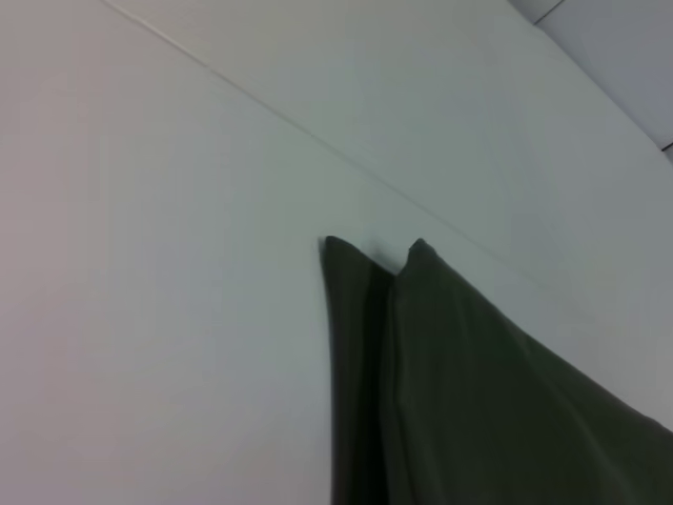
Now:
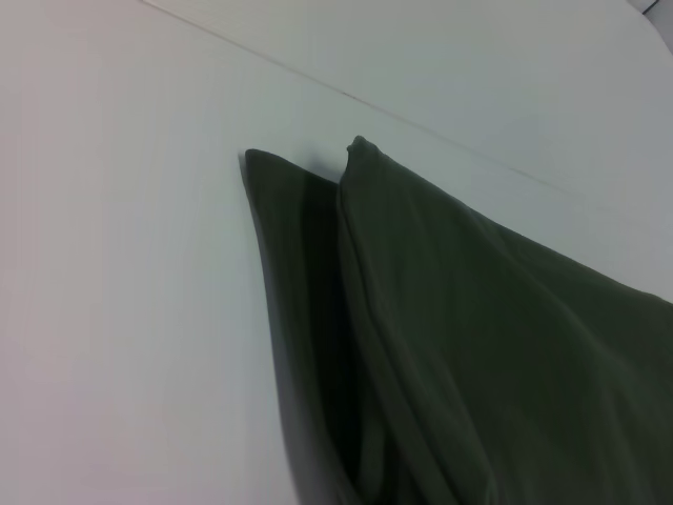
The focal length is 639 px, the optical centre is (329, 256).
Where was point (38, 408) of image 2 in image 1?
[153, 439]
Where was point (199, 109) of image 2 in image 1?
[291, 196]
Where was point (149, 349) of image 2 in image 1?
[238, 402]
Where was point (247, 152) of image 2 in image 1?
[327, 238]
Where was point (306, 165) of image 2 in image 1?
[371, 255]
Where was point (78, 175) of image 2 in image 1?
[197, 241]
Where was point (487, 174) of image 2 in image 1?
[519, 284]
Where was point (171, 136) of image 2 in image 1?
[269, 216]
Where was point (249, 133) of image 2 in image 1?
[328, 221]
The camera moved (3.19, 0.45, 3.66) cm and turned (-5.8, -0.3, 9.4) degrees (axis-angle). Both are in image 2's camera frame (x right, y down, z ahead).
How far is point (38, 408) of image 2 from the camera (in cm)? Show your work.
Match in image 1: (153, 439)
Lens distortion: small
Corrected for the turn = (153, 439) rotated by (5.8, 0.3, -9.4) degrees = (187, 396)
Parallax in x = 187 - 38 = 149 px
Pixels from centre = 187 - 329 = -142 px
Depth = (focal length * move right - pixels from centre * move ahead) / parallax = (639 * 3.19 - (-142) * 3.66) / 149 = (2038.41 - (-519.72)) / 149 = 2558.13 / 149 = 17.2 cm
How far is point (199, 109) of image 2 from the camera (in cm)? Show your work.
Match in image 1: (291, 196)
Lens distortion: small
Corrected for the turn = (291, 196) rotated by (5.8, 0.3, -9.4) degrees = (279, 137)
Parallax in x = 279 - 199 = 80 px
Pixels from centre = 279 - 329 = -50 px
Depth = (focal length * move right - pixels from centre * move ahead) / parallax = (639 * 3.19 - (-50) * 3.66) / 80 = (2038.41 - (-183)) / 80 = 2221.41 / 80 = 27.8 cm
